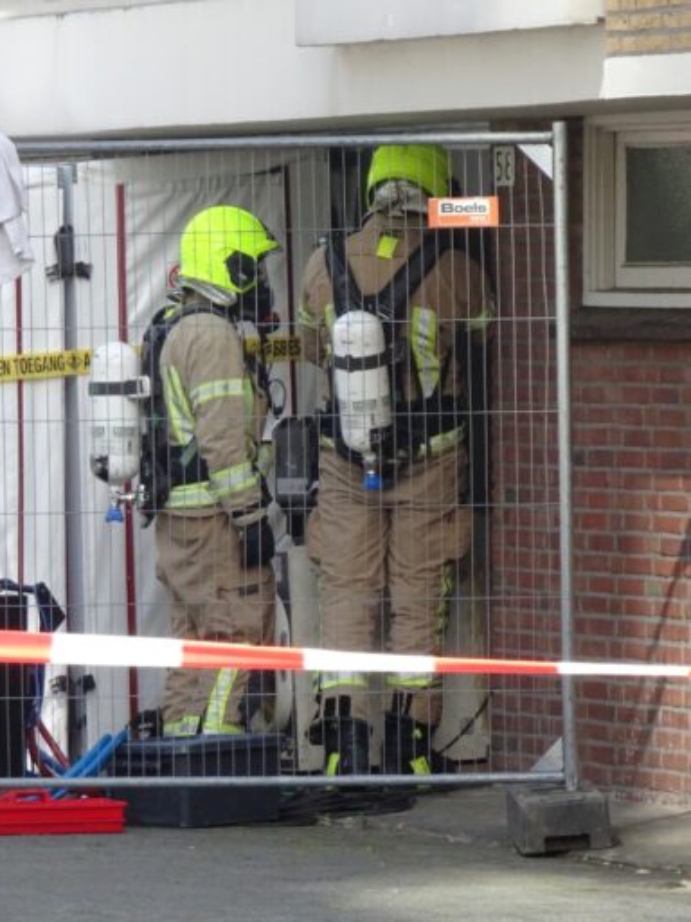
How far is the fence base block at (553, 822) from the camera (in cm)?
1857.8
